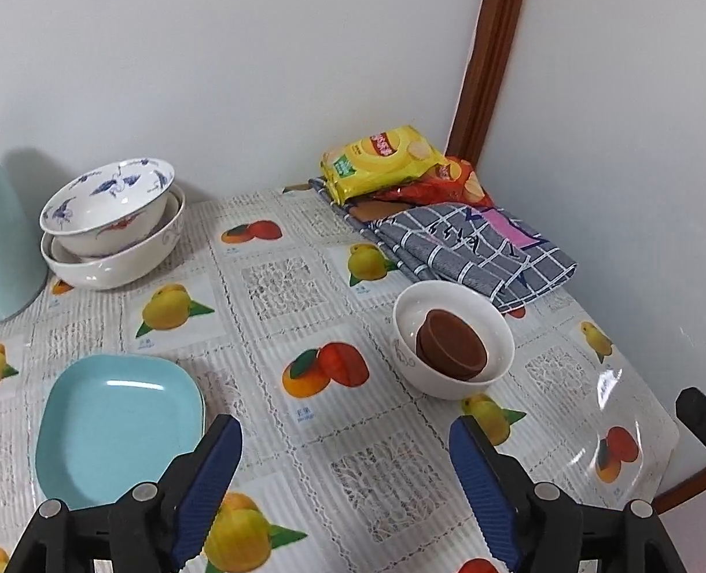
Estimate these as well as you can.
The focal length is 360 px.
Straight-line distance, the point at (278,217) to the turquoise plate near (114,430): 36.2 cm.
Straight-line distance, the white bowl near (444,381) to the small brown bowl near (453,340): 5.4 cm.
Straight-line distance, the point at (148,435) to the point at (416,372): 22.6 cm.
